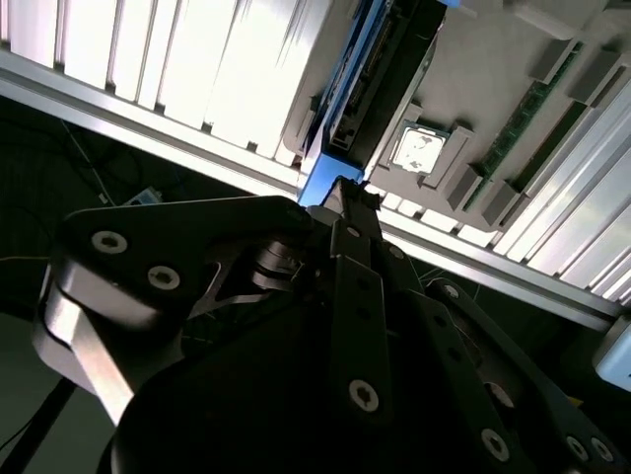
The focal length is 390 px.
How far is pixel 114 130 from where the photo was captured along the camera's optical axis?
1.056 ft

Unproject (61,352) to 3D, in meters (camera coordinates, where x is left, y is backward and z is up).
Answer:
(0.054, -0.082, -0.025)

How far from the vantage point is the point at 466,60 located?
28.0cm

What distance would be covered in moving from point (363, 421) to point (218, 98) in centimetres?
29.4

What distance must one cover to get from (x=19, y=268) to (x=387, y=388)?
5.661 feet

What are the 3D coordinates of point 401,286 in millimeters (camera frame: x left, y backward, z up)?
(-24, -109, -14)

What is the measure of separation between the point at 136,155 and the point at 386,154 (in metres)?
1.070

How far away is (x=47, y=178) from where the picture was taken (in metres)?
1.219

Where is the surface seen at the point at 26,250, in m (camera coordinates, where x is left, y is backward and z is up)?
(1.018, -1.366, -0.054)

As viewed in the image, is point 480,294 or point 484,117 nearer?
point 484,117

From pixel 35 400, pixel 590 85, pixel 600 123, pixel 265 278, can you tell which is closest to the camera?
pixel 265 278

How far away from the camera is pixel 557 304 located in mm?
401

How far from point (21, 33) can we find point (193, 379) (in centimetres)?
34.6

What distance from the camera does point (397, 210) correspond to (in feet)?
1.162

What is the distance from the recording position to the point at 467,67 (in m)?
0.283

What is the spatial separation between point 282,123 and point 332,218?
199 millimetres

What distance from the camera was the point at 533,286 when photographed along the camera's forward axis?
1.304 feet

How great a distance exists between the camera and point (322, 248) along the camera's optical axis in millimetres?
117

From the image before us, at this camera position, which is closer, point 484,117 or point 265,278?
point 265,278

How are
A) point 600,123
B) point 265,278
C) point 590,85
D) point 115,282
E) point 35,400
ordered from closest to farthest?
point 115,282 → point 265,278 → point 590,85 → point 600,123 → point 35,400

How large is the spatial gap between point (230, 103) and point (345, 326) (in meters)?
0.271

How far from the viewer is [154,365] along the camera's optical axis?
2.78 inches

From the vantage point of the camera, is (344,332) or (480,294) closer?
(344,332)
